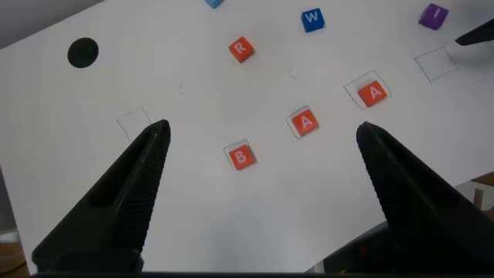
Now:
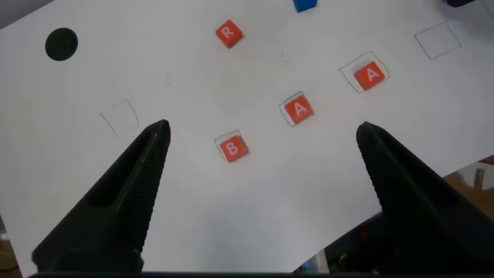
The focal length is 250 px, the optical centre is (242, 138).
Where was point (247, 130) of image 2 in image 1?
[255, 140]
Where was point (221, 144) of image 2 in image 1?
[230, 153]
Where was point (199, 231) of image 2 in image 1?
[205, 236]
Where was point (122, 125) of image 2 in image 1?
[135, 131]
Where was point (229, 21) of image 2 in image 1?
[242, 37]
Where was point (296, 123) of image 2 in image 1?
[301, 135]
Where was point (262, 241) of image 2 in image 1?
[265, 248]
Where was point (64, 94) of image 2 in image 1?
[82, 99]
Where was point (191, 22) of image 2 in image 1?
[205, 38]
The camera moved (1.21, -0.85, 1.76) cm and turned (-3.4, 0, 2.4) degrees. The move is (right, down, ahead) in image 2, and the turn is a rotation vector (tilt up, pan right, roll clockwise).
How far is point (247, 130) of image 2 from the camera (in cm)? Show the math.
Match in image 1: (255, 140)
Lens distortion: small
Corrected for the turn = (255, 140) rotated by (3.4, 0, -2.4) degrees = (255, 125)
Shift in x = 255 - 247 = 8 px, too small to triangulate
Depth ≈ 37.7 cm
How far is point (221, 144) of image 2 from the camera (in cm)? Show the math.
Match in image 1: (230, 153)
Lens distortion: small
Corrected for the turn = (230, 153) rotated by (3.4, 0, -2.4) degrees = (230, 139)
Shift in x = 230 - 221 = 9 px, too small to triangulate
Depth ≈ 36.5 cm
